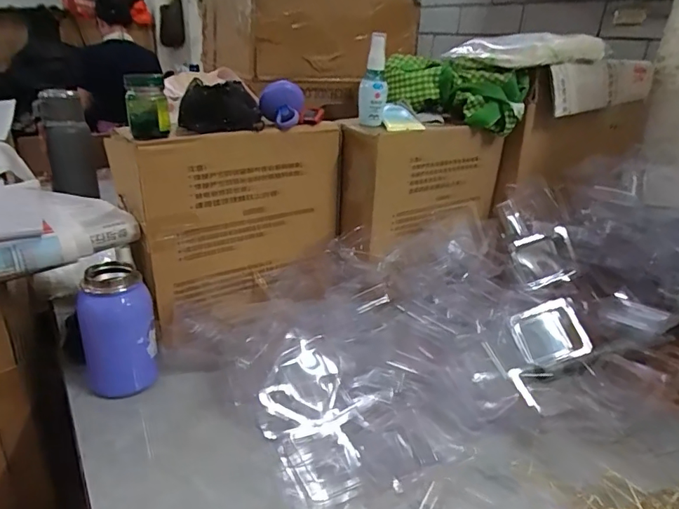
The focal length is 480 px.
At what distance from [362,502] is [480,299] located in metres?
0.351

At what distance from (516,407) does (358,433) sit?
18.2 cm

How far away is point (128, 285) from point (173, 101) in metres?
0.353

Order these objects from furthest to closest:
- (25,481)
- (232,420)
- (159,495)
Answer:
(25,481), (232,420), (159,495)

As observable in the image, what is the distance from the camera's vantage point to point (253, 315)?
621 millimetres

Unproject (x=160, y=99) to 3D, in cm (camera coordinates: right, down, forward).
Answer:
(-20.0, -17.3, 53.6)

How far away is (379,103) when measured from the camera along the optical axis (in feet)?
2.235

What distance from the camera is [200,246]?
611mm

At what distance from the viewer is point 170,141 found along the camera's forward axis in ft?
1.779

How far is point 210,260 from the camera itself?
2.054 feet

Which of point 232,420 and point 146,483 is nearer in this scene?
point 146,483

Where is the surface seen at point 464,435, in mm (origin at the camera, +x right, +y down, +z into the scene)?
(131, 190, 504)

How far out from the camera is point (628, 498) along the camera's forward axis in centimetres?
44.7

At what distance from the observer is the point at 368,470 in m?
0.461

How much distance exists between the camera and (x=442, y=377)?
22.55 inches

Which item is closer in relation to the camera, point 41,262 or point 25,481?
point 41,262

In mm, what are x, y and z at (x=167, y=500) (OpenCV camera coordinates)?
(-155, 221, 431)

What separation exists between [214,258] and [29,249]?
0.674 feet

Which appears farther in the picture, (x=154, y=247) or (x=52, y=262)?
(x=154, y=247)

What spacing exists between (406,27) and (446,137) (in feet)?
0.996

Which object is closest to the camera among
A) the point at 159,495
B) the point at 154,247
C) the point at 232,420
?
the point at 159,495

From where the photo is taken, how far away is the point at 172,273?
0.609m

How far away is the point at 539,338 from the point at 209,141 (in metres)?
0.488
